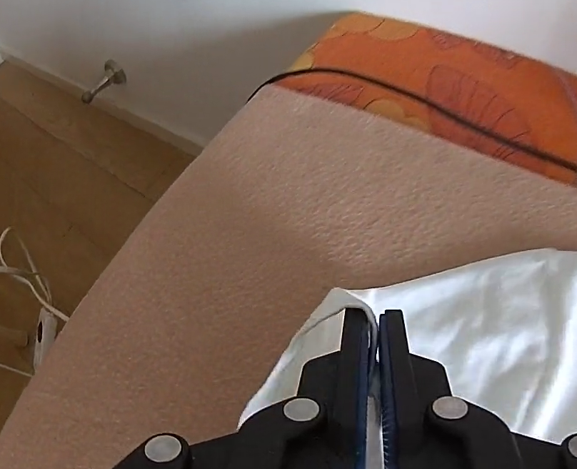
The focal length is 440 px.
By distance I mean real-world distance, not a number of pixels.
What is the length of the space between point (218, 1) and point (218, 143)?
0.756 ft

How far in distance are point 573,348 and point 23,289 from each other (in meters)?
0.835

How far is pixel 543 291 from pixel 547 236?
0.030 meters

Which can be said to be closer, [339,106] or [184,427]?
[184,427]

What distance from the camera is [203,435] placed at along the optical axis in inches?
6.82

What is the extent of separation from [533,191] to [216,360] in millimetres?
171

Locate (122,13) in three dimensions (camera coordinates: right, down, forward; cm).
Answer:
(-23.5, -28.7, 51.4)

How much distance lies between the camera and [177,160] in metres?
0.757

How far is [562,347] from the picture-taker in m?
0.155

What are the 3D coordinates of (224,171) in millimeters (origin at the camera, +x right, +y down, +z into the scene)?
(-35, -34, 239)

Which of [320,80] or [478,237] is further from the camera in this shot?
[320,80]

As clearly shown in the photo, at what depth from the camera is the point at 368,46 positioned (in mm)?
273

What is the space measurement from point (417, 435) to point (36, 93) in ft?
3.928

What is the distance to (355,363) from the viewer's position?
91 mm

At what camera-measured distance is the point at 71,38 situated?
0.671 m

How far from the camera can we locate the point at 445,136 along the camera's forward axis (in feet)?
0.734

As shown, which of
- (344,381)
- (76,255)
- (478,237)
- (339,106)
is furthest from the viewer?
(76,255)

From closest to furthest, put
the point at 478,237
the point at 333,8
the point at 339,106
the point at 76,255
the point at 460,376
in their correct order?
the point at 460,376, the point at 478,237, the point at 339,106, the point at 333,8, the point at 76,255

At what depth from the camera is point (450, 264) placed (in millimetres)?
187

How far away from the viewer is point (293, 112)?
0.251 meters

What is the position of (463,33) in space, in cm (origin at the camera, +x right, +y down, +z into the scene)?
(12.1, -14.4, 27.7)

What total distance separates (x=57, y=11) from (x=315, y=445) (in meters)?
0.800

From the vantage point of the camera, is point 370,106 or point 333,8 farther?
point 333,8
